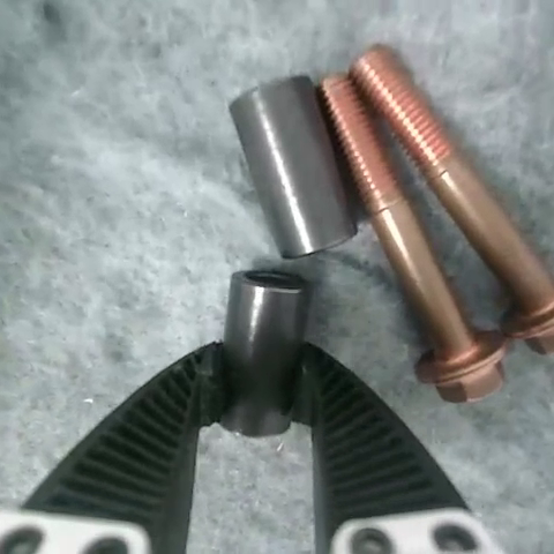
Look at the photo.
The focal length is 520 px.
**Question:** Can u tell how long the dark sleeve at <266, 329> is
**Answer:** 1.5 in

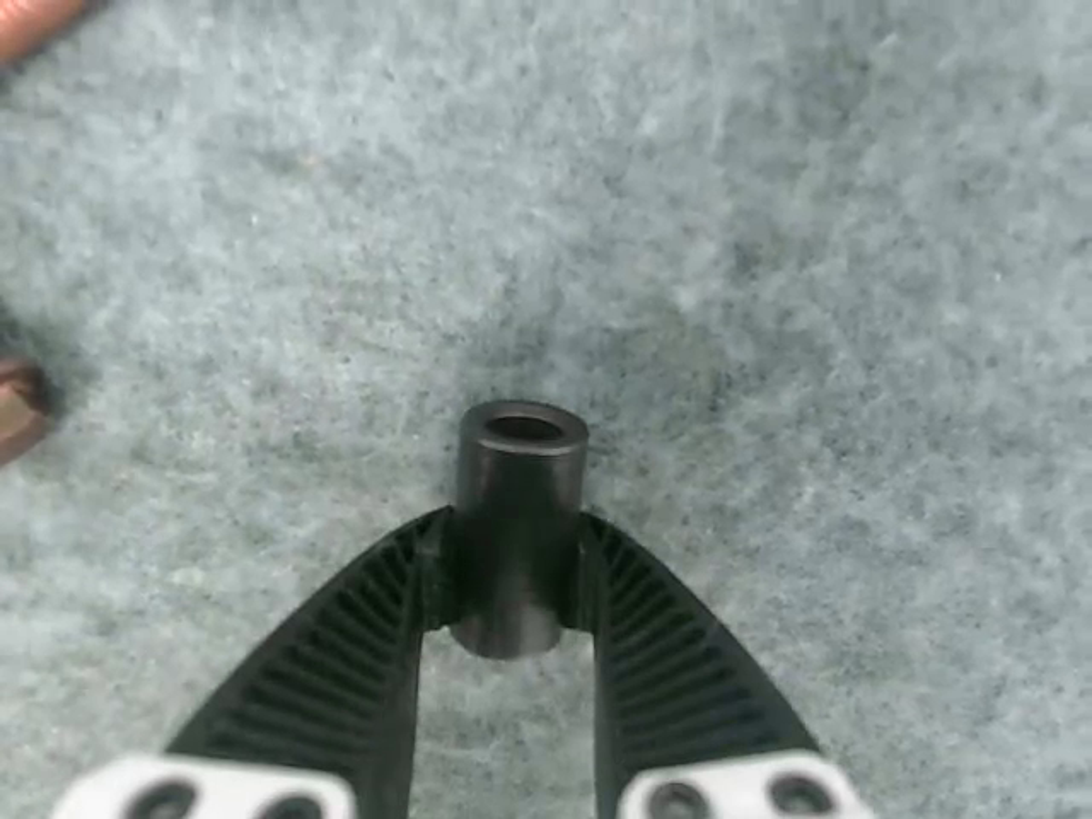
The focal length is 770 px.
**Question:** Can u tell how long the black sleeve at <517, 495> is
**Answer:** 1.5 in

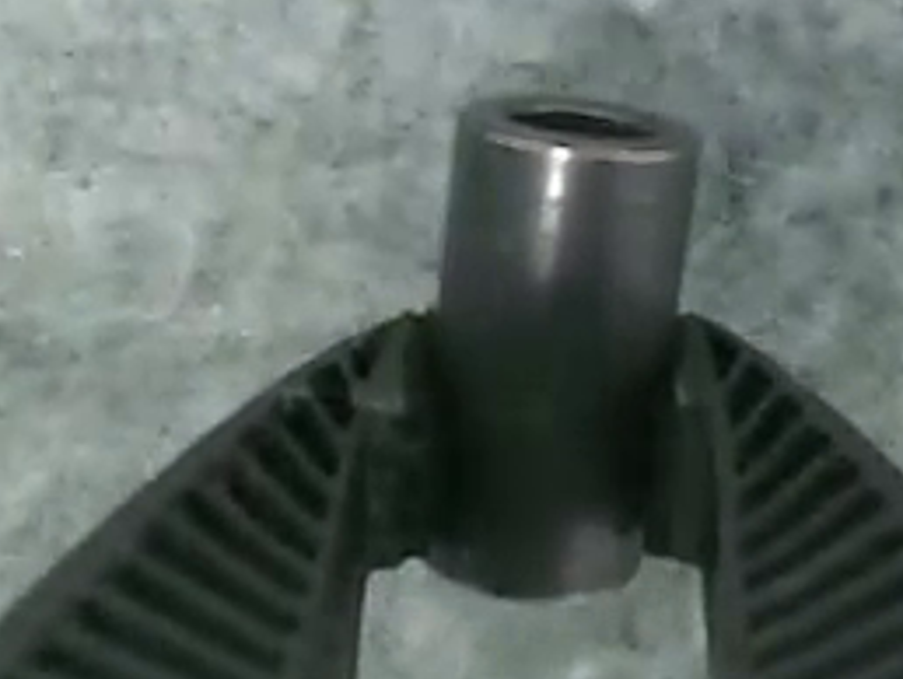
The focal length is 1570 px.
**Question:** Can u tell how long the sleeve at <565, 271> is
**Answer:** 1.6 in

